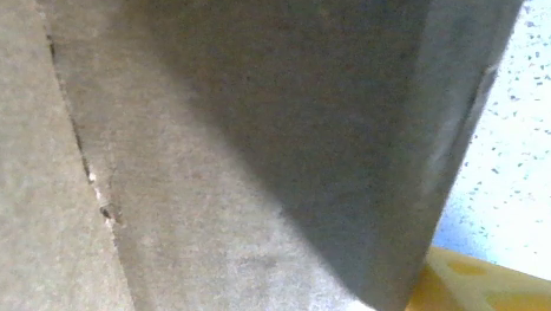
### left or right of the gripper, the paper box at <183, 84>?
Left.

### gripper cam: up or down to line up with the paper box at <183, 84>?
Up.

